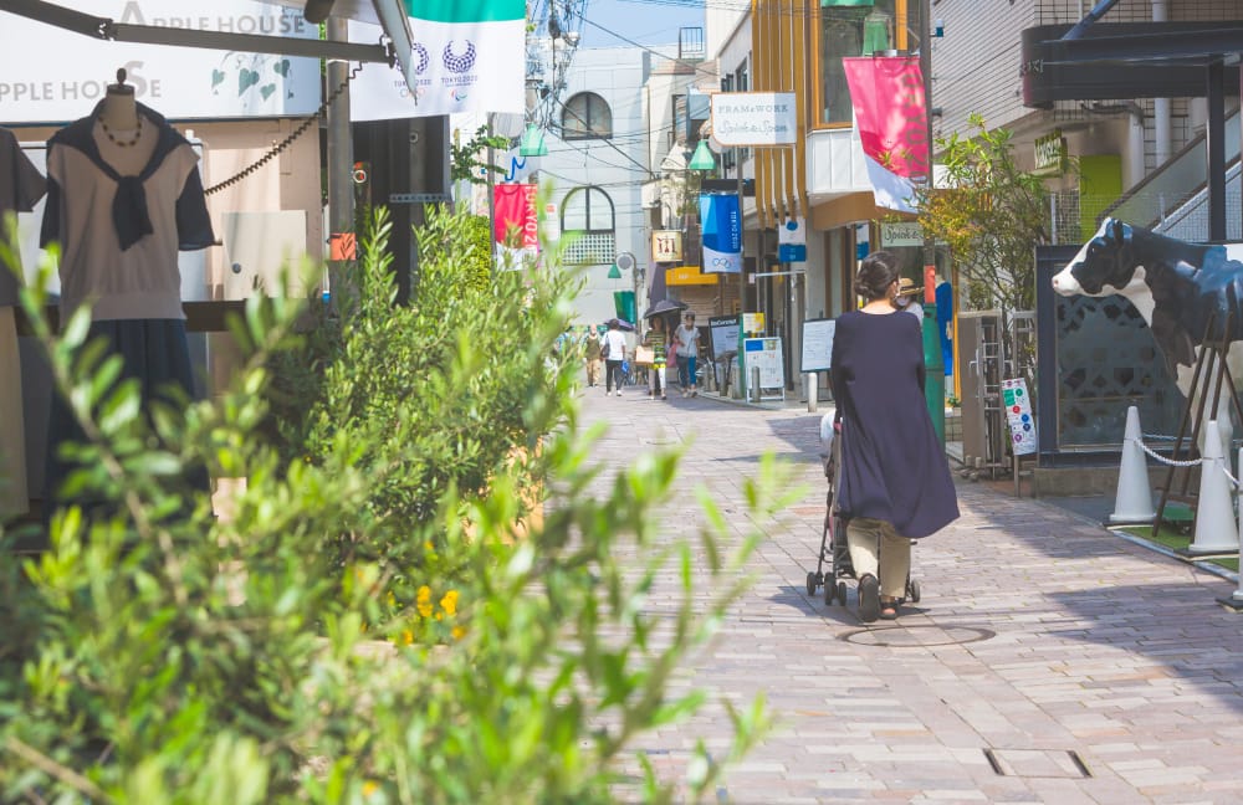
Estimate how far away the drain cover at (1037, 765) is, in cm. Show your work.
Endpoints: (987, 762), (1085, 764)
Real size ≈ 33.9 cm
Apparent size = √((1085 - 987)² + (764 - 762)²) = 98 px
Focal length ≈ 1770 px
Distance from the camera = focal length · real size / apparent size = 1770 · 33.9 / 98 = 612.3 cm
